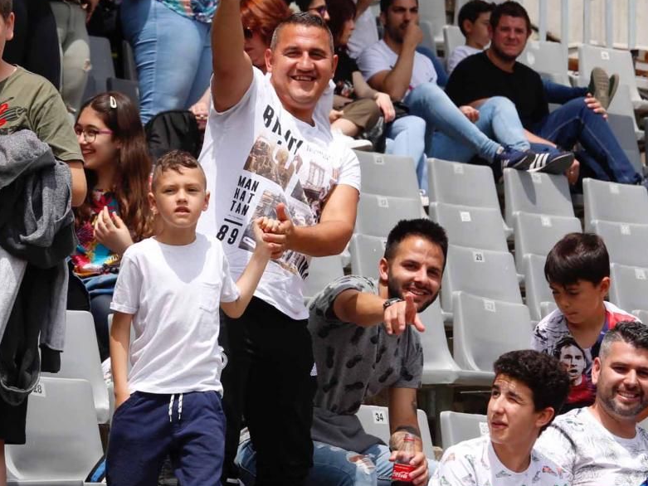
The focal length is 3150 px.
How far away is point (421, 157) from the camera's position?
13878mm

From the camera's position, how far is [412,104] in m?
14.1

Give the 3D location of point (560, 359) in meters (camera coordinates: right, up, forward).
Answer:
(0.67, -0.33, 8.88)

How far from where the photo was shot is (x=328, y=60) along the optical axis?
25.4 ft

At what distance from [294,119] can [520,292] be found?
4858 mm

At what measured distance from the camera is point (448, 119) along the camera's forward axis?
45.6 feet

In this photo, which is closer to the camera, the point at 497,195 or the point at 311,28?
the point at 311,28

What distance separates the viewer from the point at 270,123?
7.56 m

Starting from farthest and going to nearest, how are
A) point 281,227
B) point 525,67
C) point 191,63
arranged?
1. point 525,67
2. point 191,63
3. point 281,227

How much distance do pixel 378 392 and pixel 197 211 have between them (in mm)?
1346

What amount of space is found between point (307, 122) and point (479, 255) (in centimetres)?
425

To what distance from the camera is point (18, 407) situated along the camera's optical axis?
6921 mm

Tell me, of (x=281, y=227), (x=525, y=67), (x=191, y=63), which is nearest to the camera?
(x=281, y=227)

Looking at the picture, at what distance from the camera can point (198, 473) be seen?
7.11 metres

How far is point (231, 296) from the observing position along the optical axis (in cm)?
736

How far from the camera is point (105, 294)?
31.1 ft

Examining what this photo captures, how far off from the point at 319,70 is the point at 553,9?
37.2 feet

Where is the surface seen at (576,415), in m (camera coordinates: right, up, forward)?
(0.65, -0.44, 8.10)

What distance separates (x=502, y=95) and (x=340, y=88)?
2.80ft

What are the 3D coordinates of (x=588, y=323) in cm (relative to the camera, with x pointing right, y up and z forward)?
(75, -23, 890)

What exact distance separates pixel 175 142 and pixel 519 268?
2.89 m

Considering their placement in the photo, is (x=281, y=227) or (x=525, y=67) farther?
(x=525, y=67)
